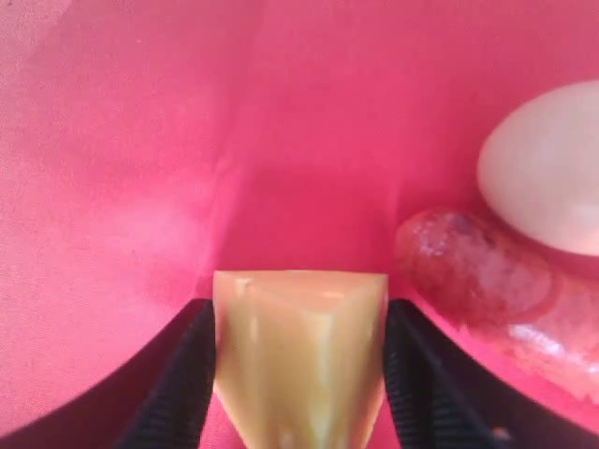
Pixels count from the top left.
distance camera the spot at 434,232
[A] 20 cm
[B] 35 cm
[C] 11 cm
[C]
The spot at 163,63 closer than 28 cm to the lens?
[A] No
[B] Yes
[B]
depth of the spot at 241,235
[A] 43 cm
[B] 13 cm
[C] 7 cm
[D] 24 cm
[B]
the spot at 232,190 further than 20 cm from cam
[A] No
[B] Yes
[A]
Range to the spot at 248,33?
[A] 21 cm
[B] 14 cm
[B]
